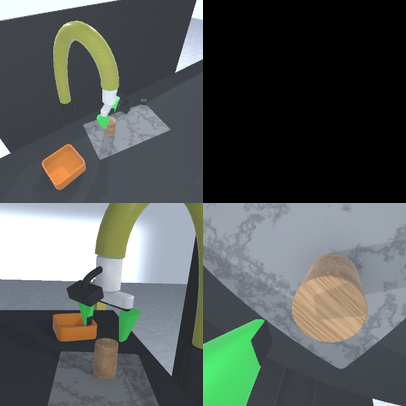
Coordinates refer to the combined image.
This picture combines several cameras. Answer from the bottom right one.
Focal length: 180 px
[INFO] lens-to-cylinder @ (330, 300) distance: 4.7 inches
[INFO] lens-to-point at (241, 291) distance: 8.8 inches
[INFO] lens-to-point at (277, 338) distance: 9.7 inches
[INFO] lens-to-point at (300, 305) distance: 5.0 inches
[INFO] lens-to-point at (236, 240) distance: 7.6 inches
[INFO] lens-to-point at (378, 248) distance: 6.7 inches
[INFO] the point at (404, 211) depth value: 5.7 inches
